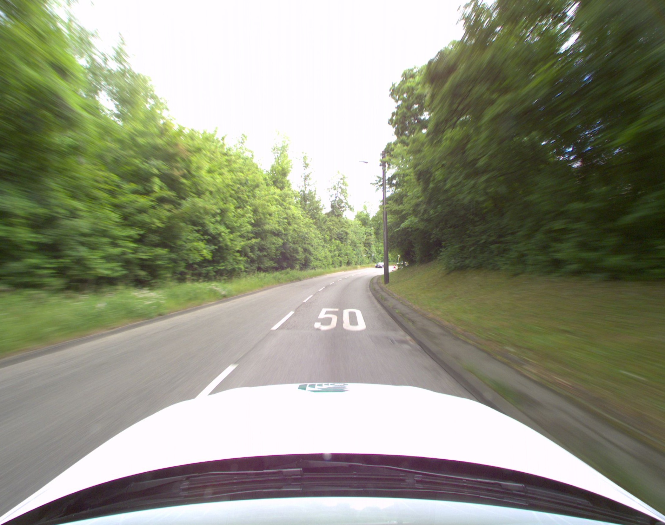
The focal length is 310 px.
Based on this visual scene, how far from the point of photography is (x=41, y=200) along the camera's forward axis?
22.0 ft

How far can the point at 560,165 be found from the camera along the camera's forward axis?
5.90 metres

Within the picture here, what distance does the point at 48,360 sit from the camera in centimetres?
469

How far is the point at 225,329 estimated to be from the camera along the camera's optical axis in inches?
297

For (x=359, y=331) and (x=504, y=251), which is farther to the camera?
(x=504, y=251)

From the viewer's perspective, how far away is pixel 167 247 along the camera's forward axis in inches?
529

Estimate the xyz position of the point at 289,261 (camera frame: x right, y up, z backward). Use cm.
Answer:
(-528, 15, -3643)

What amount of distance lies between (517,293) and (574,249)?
1667 millimetres

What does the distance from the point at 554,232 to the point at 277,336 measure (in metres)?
6.80

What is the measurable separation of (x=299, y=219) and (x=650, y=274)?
30353 millimetres

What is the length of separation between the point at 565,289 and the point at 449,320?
93.5 inches

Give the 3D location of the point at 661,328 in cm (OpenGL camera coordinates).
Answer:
(417, -83, -410)

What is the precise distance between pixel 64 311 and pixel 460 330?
8267 millimetres

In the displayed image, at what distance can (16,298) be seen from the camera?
5813mm

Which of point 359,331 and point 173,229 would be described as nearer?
point 359,331

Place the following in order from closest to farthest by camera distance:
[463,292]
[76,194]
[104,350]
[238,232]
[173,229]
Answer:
[104,350] → [76,194] → [463,292] → [173,229] → [238,232]

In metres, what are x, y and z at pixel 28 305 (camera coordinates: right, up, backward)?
(-6.12, -0.85, -5.89)

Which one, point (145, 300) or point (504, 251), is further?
point (504, 251)

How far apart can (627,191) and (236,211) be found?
1658 centimetres

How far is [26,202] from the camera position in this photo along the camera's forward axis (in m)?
6.26

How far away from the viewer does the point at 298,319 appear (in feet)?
30.2

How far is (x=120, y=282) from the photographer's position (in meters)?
9.84

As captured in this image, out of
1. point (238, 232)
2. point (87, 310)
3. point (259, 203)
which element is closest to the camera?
point (87, 310)
